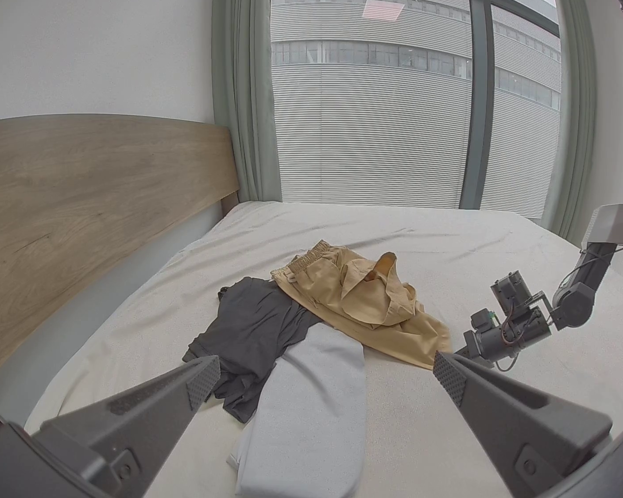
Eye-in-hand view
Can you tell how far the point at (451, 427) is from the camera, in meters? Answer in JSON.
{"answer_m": 0.253}
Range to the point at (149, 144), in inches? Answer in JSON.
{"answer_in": 24.4}
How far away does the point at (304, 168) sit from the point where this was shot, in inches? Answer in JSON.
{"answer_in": 58.3}
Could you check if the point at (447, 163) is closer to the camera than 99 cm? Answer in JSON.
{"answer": false}
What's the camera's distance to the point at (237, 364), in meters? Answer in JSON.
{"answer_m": 0.326}
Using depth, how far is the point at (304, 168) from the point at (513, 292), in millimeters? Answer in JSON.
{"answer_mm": 1394}
